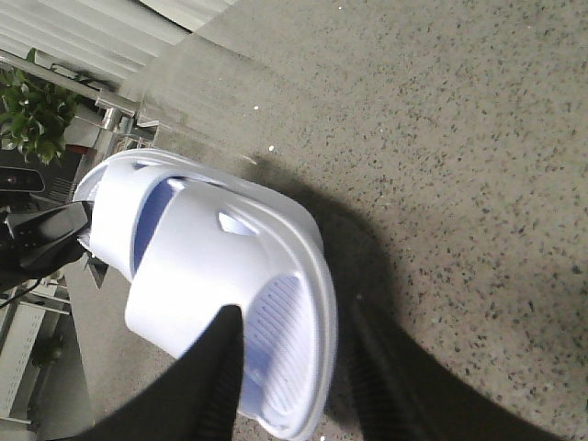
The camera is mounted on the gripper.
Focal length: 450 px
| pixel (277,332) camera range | 8.4 in |
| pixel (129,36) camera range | 41.9 in |
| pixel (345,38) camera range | 14.7 in |
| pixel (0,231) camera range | 15.5 in |
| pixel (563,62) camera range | 8.0 in |
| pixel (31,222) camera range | 15.7 in |
